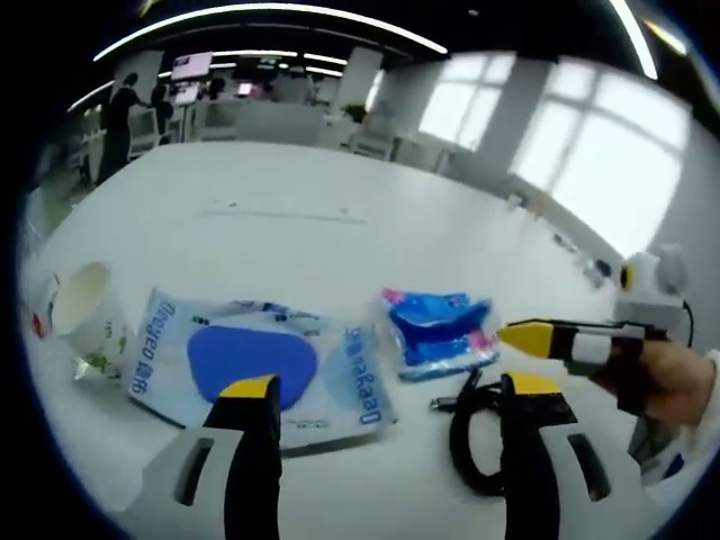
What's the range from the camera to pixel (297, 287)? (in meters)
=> 0.25
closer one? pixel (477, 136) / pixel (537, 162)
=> pixel (537, 162)
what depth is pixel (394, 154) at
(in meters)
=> 2.85
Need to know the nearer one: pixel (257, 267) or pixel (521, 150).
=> pixel (257, 267)
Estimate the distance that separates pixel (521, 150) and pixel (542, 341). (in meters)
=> 2.75
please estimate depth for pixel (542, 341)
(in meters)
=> 0.15
